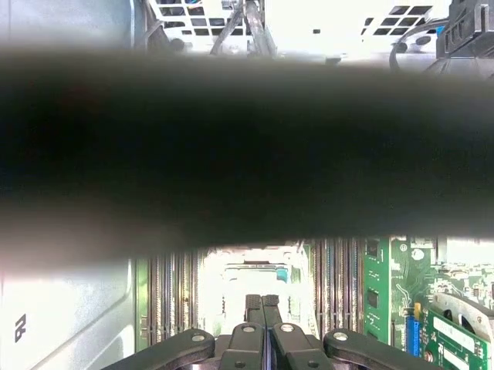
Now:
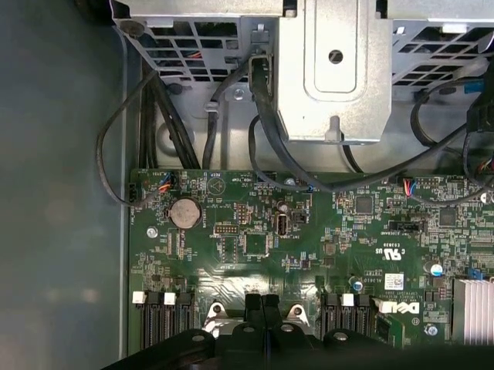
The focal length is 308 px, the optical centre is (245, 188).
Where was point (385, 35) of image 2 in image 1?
out of view
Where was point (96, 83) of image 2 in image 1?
[109, 24]
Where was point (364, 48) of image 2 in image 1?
out of view
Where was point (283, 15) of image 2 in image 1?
out of view
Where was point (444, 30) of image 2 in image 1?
out of view
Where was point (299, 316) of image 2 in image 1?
[295, 244]
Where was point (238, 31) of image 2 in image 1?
out of view
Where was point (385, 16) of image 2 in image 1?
out of view
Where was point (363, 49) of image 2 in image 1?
out of view
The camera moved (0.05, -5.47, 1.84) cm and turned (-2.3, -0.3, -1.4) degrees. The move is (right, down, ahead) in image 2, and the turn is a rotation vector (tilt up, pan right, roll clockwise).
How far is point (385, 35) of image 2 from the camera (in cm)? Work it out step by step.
Same point in image 1: out of view, so can't triangulate
Depth by eye ≈ 12.8 cm
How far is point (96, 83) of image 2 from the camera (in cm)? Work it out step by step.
Same point in image 1: (109, 24)
Lens distortion: small
Corrected for the turn = (109, 24) rotated by (2.3, 0.3, 1.4) degrees = (112, 5)
Shift in y = 5 − 83 = -78 px
Pixels from centre = 5 − 188 = -183 px
Depth = (focal length × move down − pixels from centre × move ahead) ÷ shift = (308 × (-5.47) − (-183) × 1.84) ÷ (-78) = (-1684.76 − (-336.72)) ÷ (-78) = -1348.04 ÷ (-78) = 17.3 cm
